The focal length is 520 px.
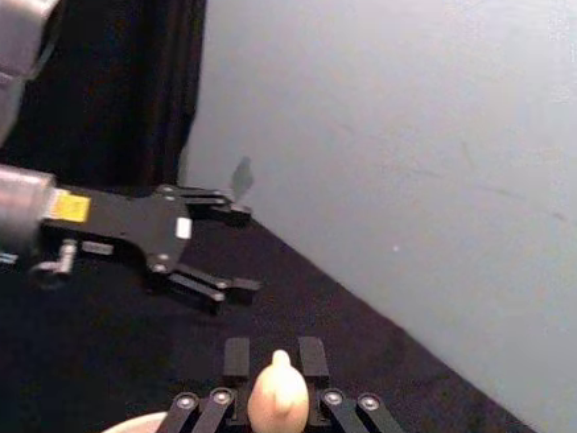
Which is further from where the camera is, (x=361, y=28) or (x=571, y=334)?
(x=361, y=28)

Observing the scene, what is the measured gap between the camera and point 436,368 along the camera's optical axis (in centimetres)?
51.0

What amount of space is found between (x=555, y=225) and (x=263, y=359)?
27.1 cm

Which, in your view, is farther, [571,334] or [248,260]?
[248,260]

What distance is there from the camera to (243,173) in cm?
83.5

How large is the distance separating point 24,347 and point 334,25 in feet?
1.640

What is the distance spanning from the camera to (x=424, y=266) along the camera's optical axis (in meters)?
0.554

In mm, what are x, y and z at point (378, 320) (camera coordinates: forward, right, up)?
(580, 96, -112)

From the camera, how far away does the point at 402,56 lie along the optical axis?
564mm

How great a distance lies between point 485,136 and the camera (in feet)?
1.609

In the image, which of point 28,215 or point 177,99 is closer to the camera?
point 28,215

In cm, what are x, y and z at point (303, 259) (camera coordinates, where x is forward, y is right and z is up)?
(69.9, 1.8, -5.6)

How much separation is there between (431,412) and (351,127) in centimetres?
33.0

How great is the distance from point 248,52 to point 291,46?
0.374ft

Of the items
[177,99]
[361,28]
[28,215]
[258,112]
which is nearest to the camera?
[28,215]

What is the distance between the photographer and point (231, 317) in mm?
525

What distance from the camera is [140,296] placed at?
0.521 meters

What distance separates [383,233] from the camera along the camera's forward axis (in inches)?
23.54

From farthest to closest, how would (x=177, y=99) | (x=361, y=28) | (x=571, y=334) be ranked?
1. (x=177, y=99)
2. (x=361, y=28)
3. (x=571, y=334)

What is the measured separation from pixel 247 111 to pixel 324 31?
0.205 metres

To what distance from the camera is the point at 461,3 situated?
50.1 cm

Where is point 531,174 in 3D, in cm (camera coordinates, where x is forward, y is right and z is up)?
(45.7, 20.7, 3.6)

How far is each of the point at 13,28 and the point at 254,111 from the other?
581 millimetres
